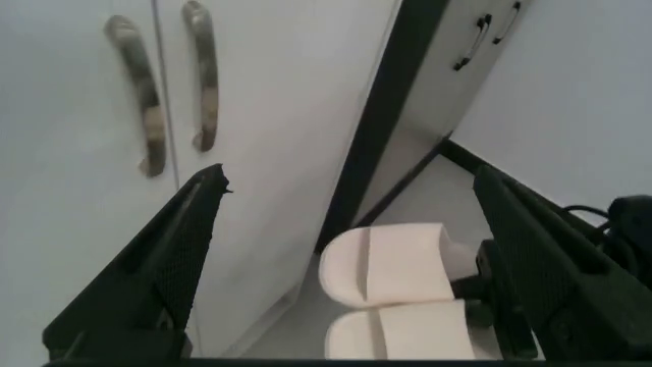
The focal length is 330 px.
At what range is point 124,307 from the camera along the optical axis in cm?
6.8

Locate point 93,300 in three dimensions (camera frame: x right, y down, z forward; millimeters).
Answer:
(-49, 24, 70)

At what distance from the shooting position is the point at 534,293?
89mm

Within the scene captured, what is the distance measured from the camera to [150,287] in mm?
73

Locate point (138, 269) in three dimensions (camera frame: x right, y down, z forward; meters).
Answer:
(-0.044, 0.020, 0.079)

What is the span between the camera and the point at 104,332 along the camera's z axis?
0.210 ft

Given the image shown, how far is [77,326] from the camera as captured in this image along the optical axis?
0.065 meters

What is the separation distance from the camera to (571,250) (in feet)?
0.276

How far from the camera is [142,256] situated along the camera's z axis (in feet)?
0.271

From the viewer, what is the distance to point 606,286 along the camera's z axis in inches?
2.87

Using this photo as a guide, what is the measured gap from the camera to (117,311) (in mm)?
68
